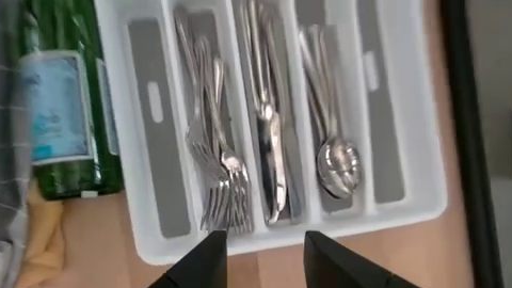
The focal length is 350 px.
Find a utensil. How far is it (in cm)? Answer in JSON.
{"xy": [337, 164], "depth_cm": 34.7}
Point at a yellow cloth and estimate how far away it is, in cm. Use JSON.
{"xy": [44, 259], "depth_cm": 35.7}
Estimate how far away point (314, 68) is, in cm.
36.5
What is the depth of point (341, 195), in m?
0.346
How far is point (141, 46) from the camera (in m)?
0.362
